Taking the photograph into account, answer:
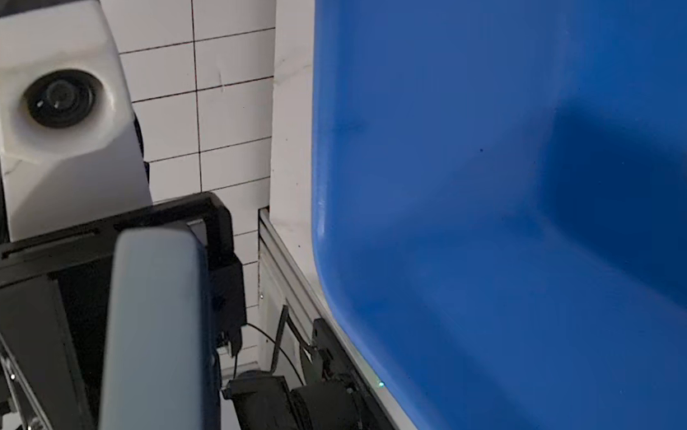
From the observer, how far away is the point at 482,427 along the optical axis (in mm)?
259

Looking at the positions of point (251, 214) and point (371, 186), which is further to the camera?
point (251, 214)

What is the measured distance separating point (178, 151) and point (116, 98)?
585 millimetres

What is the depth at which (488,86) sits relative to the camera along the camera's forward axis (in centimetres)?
31.7

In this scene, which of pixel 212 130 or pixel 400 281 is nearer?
pixel 400 281

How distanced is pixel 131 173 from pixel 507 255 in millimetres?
230

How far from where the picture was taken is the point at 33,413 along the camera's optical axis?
5.33 inches

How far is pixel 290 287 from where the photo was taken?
78.5cm

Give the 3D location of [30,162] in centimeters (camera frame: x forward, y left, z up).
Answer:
(14.7, 9.2, 1.5)

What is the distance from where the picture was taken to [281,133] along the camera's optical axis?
2.401ft

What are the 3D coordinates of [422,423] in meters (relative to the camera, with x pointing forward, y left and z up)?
(0.266, -0.030, -0.083)

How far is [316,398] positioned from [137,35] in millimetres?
440

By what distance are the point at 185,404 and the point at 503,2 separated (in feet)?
0.873

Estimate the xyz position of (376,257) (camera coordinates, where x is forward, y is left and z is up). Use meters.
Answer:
(0.337, -0.014, -0.022)

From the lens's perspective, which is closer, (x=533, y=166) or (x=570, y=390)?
(x=570, y=390)

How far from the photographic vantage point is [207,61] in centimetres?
69.0

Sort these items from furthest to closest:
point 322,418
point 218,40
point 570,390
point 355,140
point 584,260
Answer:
point 218,40 > point 322,418 > point 584,260 > point 355,140 > point 570,390

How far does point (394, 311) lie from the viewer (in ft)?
1.025

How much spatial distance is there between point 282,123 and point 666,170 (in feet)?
1.571

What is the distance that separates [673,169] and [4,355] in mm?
282

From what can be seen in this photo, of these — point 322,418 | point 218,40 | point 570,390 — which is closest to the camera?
point 570,390

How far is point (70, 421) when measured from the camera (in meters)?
0.130

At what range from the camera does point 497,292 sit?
0.320 m
